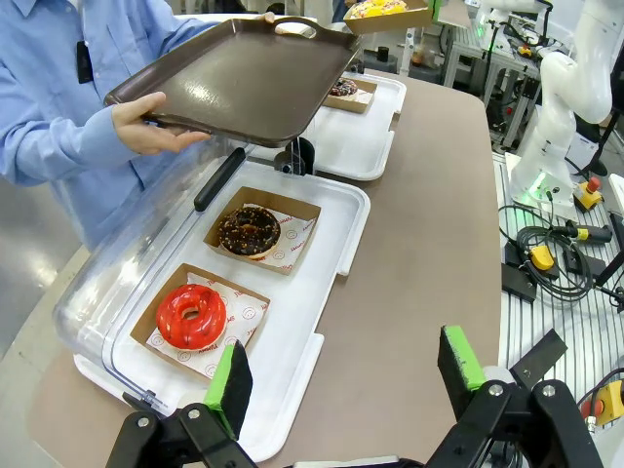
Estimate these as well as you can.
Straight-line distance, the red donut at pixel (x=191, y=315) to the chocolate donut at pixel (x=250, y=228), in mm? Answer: 160 mm
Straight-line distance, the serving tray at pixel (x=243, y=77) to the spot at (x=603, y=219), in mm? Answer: 1059 mm
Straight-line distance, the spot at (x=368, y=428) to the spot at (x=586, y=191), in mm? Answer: 957 mm
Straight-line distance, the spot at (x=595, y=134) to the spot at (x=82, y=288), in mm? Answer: 2641 mm
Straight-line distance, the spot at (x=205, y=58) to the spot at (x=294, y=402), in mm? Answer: 548 mm
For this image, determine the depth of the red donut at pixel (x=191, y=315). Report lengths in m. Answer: 0.430 m
